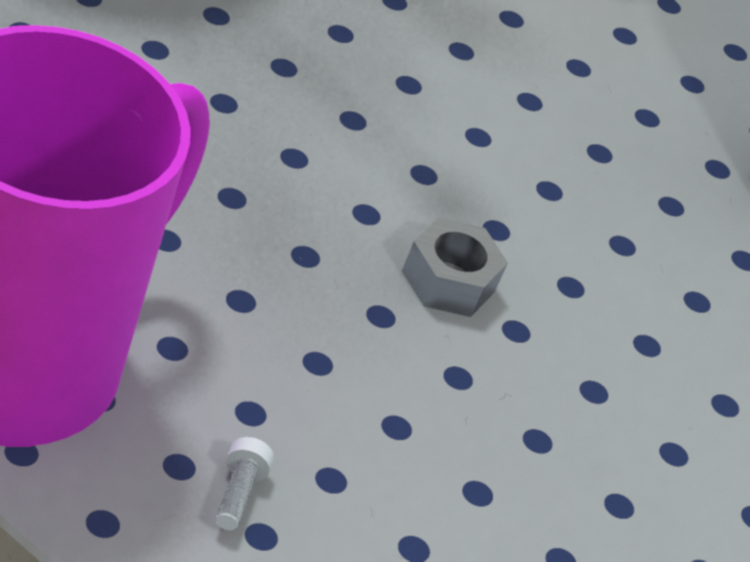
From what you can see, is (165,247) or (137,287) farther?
(165,247)

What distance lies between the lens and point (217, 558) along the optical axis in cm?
74.3

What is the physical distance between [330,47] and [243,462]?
24.1cm

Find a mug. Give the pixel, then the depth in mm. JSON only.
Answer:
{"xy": [74, 251], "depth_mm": 688}

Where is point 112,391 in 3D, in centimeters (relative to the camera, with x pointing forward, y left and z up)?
(76.7, 8.9, -3.8)

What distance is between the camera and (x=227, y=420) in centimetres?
78.5

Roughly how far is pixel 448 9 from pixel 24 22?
0.190 metres

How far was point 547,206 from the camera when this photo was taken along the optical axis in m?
0.908

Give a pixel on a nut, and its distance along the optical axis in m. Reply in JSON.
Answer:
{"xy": [460, 253], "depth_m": 0.865}

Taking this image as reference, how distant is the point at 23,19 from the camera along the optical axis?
900mm

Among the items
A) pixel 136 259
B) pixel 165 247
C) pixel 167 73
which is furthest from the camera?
pixel 167 73

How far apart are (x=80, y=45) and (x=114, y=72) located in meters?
0.014

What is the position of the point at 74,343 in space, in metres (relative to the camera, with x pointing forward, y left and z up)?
(0.721, 0.096, -0.020)

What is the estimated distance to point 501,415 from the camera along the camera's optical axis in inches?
32.37

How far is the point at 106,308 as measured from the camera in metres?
0.717

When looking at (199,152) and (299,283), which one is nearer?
(199,152)

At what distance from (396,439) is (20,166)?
163 millimetres

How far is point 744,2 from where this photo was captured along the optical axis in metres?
1.045

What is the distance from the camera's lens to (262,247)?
33.39 inches
